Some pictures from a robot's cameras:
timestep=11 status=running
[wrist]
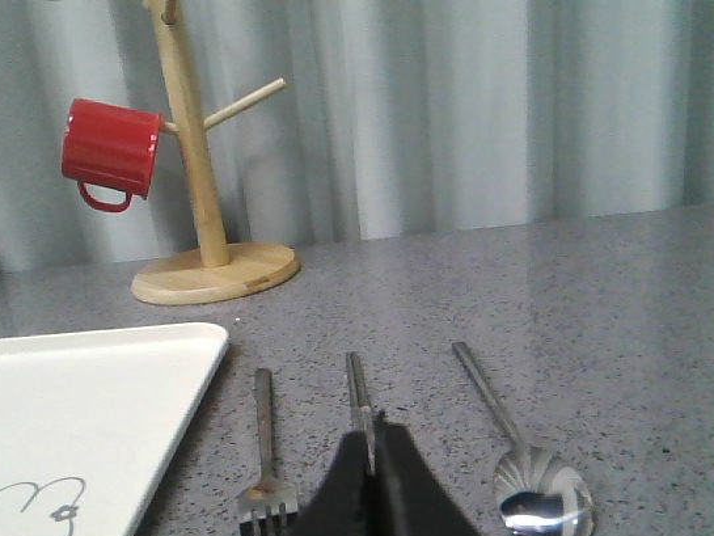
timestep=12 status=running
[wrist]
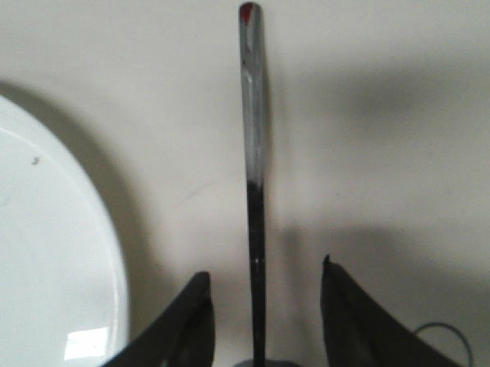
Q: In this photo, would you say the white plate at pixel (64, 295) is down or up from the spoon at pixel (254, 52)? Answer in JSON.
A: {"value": "down"}
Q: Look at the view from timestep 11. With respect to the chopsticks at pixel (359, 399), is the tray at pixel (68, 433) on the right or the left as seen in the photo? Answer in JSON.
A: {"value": "left"}
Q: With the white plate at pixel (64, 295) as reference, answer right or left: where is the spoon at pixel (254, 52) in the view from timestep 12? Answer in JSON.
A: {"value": "right"}
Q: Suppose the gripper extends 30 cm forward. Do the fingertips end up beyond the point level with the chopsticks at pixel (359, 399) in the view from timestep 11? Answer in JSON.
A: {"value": true}
